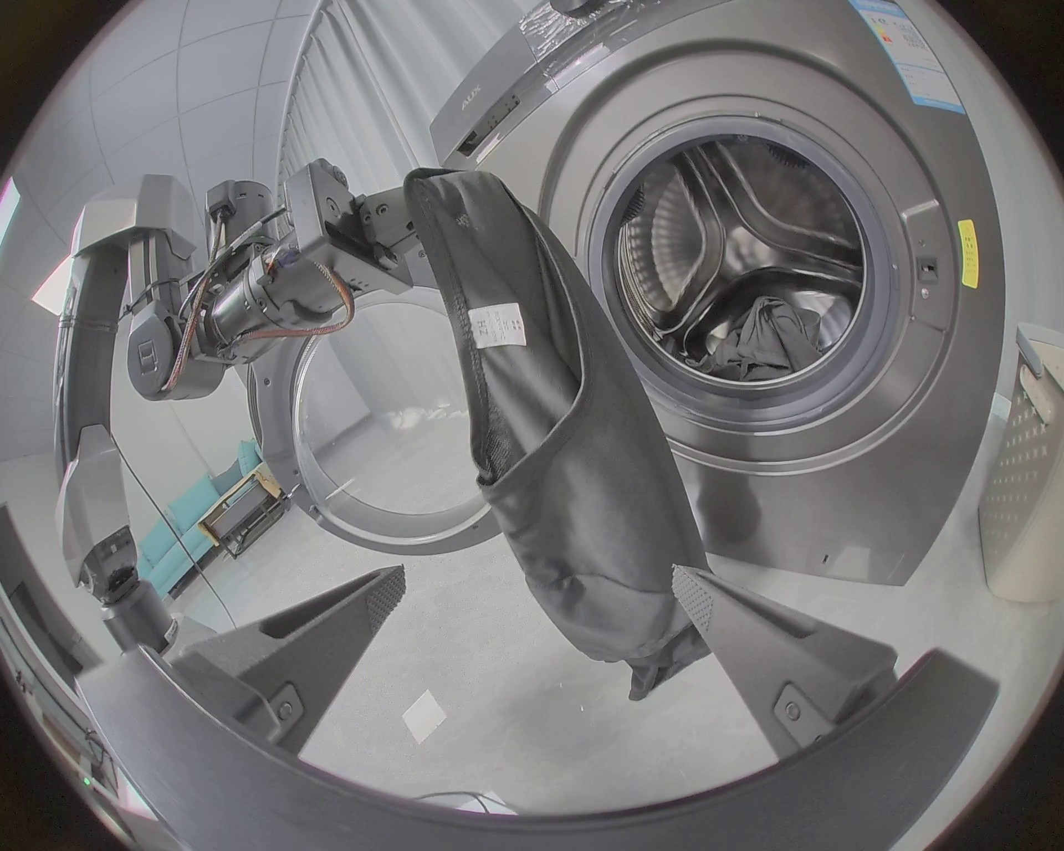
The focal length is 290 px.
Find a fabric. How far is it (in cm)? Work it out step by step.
Pixel: (582, 486)
Opposite edges: (474, 460), (639, 381)
Apparent size = √((639 - 474)² + (460 - 381)²) = 183 px
Actual size ≈ 11.9 cm
Distance = focal length · actual size / apparent size = 290 · 11.9 / 183 = 18.9 cm
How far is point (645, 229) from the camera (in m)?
0.499
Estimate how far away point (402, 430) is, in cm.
34.7
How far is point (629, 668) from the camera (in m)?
0.374
